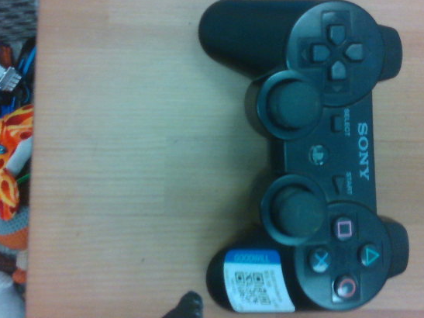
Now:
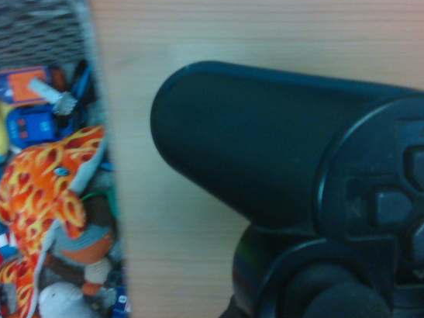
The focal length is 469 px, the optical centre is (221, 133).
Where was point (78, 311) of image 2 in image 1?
[7, 300]
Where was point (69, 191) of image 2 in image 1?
[4, 170]
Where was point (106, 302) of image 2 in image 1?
hidden
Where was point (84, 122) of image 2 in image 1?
[26, 102]
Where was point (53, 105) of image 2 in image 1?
out of view
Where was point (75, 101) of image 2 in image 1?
[19, 77]
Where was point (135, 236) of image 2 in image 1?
[47, 153]
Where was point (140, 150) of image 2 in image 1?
[58, 65]
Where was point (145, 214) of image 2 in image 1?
[59, 130]
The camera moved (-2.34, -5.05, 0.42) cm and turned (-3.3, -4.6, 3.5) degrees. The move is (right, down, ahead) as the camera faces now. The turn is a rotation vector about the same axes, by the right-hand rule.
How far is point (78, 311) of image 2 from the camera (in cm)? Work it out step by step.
Match in image 1: (7, 300)
Lens distortion: small
With the camera's turn undone = (7, 300) rotated by (3.3, 4.6, -3.5) degrees = (64, 276)
Disparity in y = 276 - 311 = -35 px
Pixels from centre = 276 - 133 = 143 px
Depth = (focal length · move down - pixels from centre · move ahead) / disparity = (469 · (-5.05) - 143 · 0.42) / (-35) = (-2368.45 - 60.06) / (-35) = -2428.51 / (-35) = 69.4 cm
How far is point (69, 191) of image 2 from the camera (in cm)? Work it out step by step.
Match in image 1: (4, 170)
Lens distortion: small
With the camera's turn undone = (4, 170) rotated by (3.3, 4.6, -3.5) degrees = (51, 154)
Disparity in y = 154 - 191 = -37 px
Pixels from centre = 154 - 133 = 21 px
Depth = (focal length · move down - pixels from centre · move ahead) / disparity = (469 · (-5.05) - 21 · 0.42) / (-37) = (-2368.45 - 8.82) / (-37) = -2377.27 / (-37) = 64.3 cm
